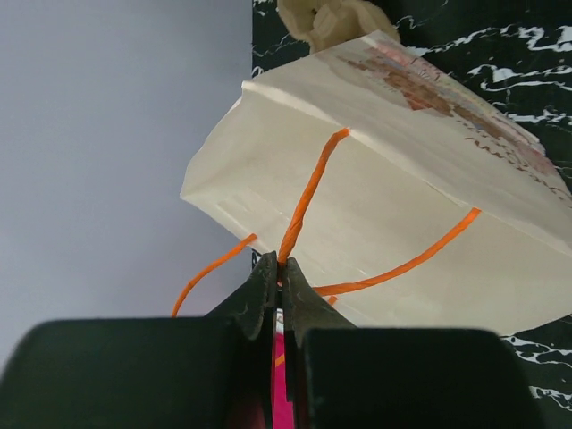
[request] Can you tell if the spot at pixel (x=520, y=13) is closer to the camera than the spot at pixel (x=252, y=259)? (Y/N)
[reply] Y.
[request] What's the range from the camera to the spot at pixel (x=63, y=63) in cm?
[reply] 47.0
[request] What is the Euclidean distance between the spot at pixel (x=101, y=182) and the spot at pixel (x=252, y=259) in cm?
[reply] 34.9
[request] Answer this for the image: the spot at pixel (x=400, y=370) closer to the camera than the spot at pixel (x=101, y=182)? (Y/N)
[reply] Y.
